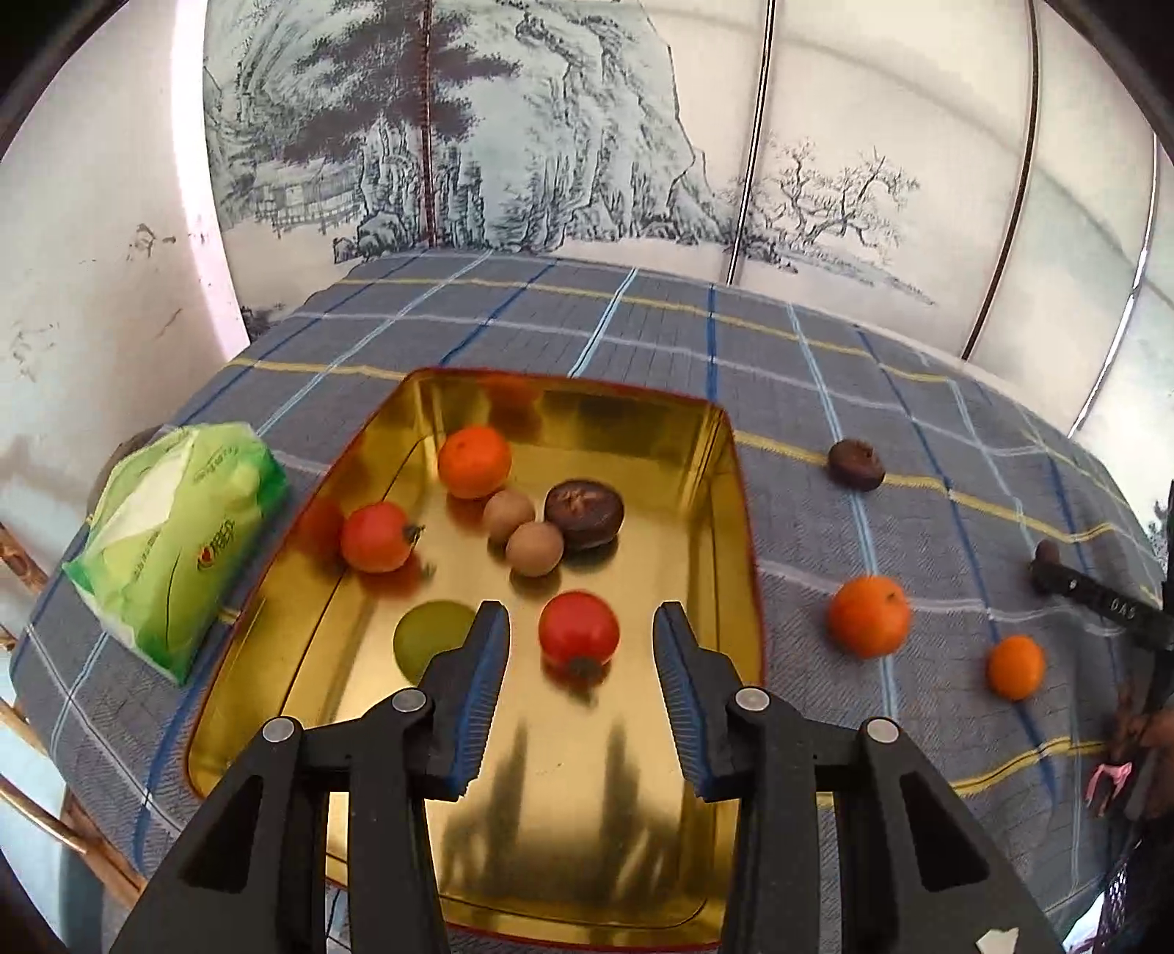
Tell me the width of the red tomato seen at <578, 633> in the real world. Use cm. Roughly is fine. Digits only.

3

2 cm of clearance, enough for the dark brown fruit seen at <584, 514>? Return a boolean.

false

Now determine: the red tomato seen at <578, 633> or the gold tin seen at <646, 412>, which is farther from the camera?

gold tin

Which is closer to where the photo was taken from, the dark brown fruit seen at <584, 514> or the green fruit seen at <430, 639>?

green fruit

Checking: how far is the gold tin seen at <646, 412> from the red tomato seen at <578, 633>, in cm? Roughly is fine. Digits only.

13

